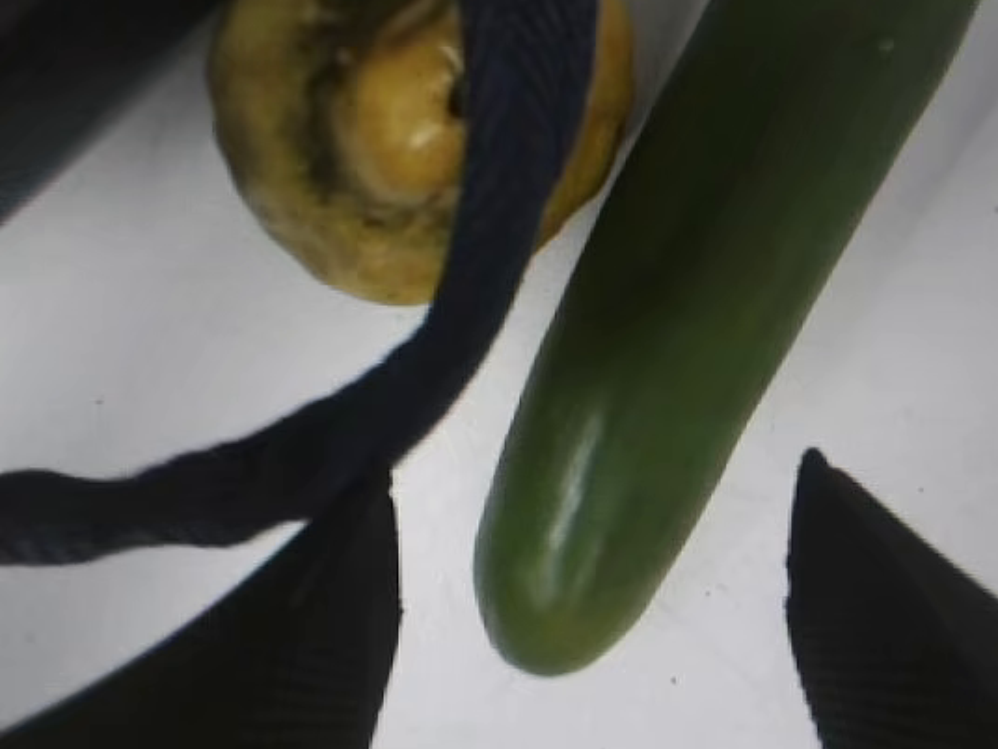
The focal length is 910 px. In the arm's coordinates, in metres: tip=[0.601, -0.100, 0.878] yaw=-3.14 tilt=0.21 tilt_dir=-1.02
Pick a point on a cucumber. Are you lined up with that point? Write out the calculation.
Cucumber: pixel (727, 284)
Going straight down, the gripper lands at: (613, 421)
Gap right in the image: about 0.019 m
Gap up in the image: about 0.026 m
Image right, in the arm's axes = (cos(yaw), sin(yaw)) = (cos(-3.14), sin(-3.14)) = (-1.000, -0.002)
Image up, in the arm's axes = (-sin(yaw), cos(yaw)) = (0.002, -1.000)
Move = gap right * image right + gap up * image up = 0.019 * (-1.000, -0.002) + 0.026 * (0.002, -1.000) = (-0.019, -0.026) m
Target = tip + move = (0.601, -0.100) + (-0.019, -0.026) = (0.582, -0.126) m
Distance to move = sqrt((-0.019)^2 + (-0.026)^2) = 0.032 m
Lined up (within 0.02 m)? 0.032 >= 0.02, so no
